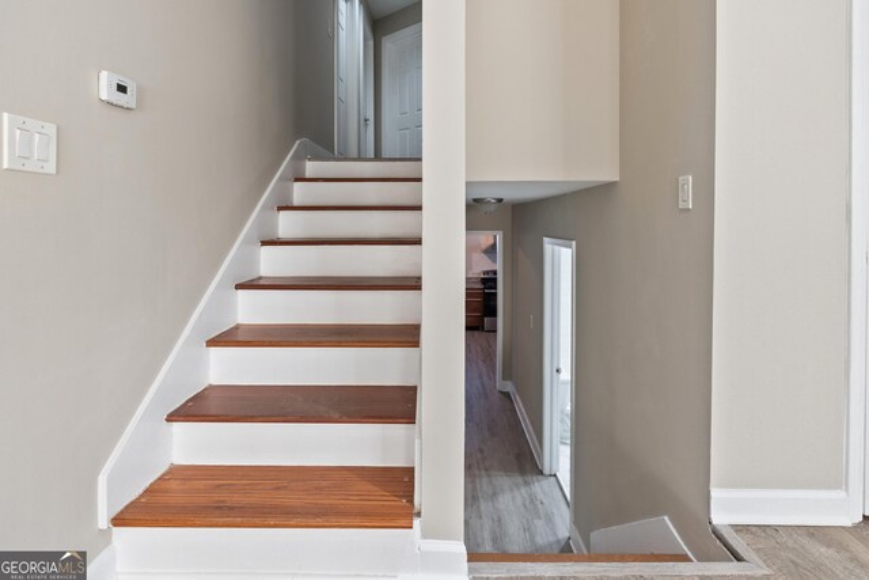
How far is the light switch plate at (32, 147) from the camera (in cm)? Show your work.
Edge pixels: (29, 117), (29, 172)
Physical size ~ 12.2 cm
Size in the image = 172 - 117 = 55 px
Focal length ~ 590 px
Distance from the camera = focal length * physical size / size in the image = 590 * 12.2 / 55 = 130.9 cm
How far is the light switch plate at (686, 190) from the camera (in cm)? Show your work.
Edge pixels: (685, 175), (685, 210)
Physical size ~ 11.7 cm
Size in the image = 210 - 175 = 35 px
Distance from the camera = focal length * physical size / size in the image = 590 * 11.7 / 35 = 197.2 cm
